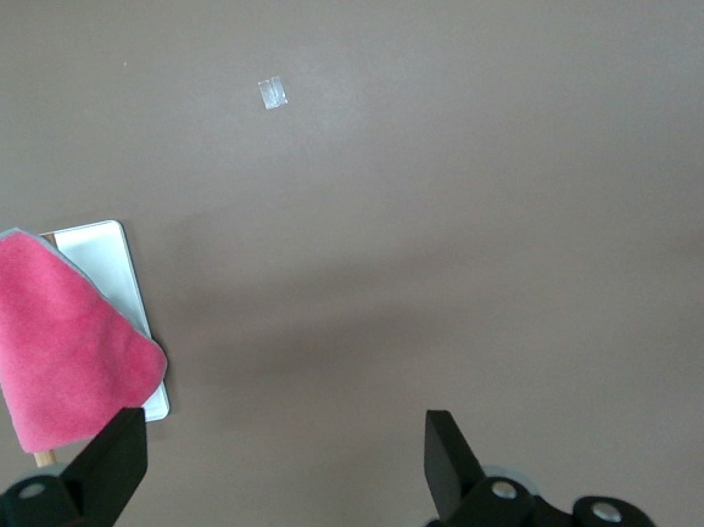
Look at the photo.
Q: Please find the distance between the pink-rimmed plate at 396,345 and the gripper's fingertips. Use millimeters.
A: no pink-rimmed plate in view
